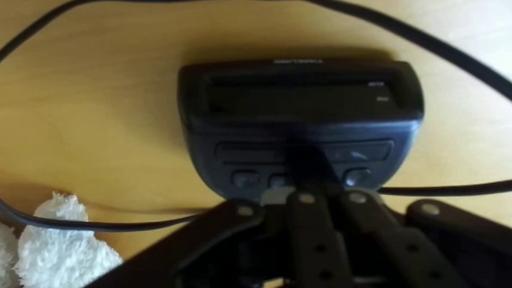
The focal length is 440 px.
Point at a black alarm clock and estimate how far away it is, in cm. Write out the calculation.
Pixel: (340, 106)
Edges: (183, 133), (421, 122)
Size in the image = √((421 − 183)² + (133 − 122)²) = 238 px
True size ≈ 9.3 cm
Distance = focal length × true size / size in the image = 440 × 9.3 / 238 = 17.2 cm
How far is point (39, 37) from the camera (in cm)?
18.6
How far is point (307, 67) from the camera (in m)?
0.182
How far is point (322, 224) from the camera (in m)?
0.108
